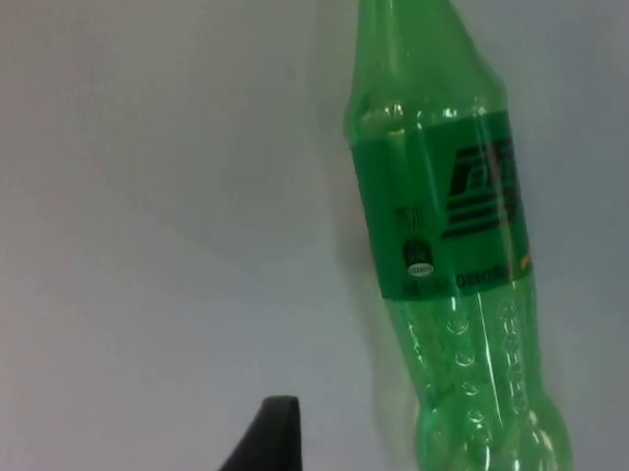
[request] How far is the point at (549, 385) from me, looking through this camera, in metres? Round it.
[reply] The point at (549, 385) lies at roughly 0.31 m from the camera.
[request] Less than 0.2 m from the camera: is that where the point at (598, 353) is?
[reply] no
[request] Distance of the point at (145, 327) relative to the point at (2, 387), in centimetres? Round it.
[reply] From the point at (2, 387) to the point at (145, 327) it is 6 cm.
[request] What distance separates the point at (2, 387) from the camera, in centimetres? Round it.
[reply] In camera coordinates, the point at (2, 387) has a depth of 25 cm.
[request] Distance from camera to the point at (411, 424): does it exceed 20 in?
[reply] no
